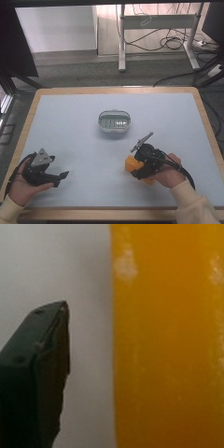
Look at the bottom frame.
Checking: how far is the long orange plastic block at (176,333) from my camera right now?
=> 3.0 inches
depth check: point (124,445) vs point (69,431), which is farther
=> point (69,431)
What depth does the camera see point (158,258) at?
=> 3.0 inches
